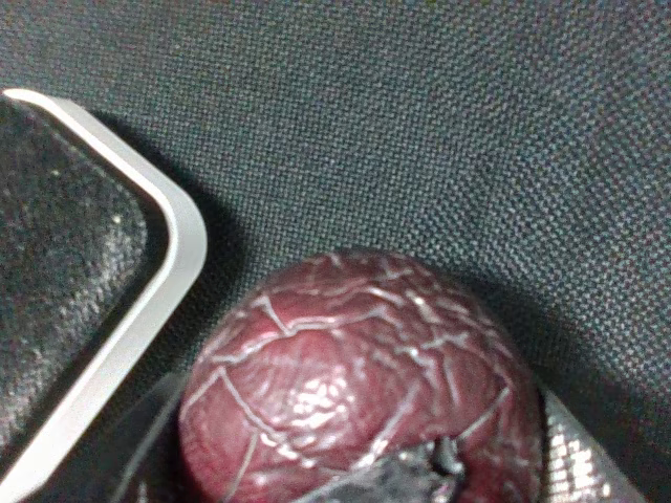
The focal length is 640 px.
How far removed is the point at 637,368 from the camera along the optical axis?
0.137 metres

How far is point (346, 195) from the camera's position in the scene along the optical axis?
0.147 meters

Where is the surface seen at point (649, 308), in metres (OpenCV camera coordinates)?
(0.066, 0.012, 0.137)

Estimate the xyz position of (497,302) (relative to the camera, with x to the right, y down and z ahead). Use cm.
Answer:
(3.5, 1.1, 14.2)

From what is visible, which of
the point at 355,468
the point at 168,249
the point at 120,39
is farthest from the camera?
the point at 120,39

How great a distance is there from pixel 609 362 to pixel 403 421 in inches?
2.98

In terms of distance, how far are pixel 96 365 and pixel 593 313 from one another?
0.345 ft

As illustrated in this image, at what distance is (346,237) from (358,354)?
0.065 metres

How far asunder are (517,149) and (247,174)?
6.1 cm

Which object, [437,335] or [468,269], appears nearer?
[437,335]

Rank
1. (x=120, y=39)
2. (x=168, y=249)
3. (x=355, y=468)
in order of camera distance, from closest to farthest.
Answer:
(x=355, y=468)
(x=168, y=249)
(x=120, y=39)

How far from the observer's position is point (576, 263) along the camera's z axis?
0.139m

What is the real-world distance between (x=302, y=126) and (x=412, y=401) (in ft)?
0.274

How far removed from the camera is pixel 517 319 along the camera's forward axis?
0.463ft

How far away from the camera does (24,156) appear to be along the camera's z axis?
0.128 meters

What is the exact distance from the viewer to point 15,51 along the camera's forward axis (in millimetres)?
159

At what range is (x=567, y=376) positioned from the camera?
0.457 feet

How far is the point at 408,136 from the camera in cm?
14.4

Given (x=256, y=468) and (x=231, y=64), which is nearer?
(x=256, y=468)

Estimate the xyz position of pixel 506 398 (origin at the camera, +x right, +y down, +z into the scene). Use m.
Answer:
(0.023, 0.020, 0.087)

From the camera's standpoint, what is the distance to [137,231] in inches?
4.90

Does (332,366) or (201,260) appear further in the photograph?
(201,260)
